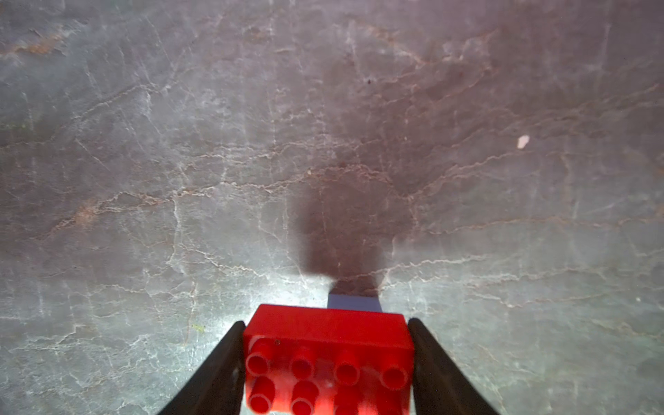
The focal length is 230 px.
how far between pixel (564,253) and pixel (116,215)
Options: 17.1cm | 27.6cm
27.6cm
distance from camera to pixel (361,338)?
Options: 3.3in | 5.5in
3.3in
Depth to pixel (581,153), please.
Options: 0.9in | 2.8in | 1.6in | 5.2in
5.2in
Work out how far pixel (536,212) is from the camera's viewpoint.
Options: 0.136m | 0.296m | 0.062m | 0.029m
0.136m
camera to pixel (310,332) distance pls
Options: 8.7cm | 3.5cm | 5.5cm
8.7cm
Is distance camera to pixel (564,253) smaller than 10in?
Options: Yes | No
Yes
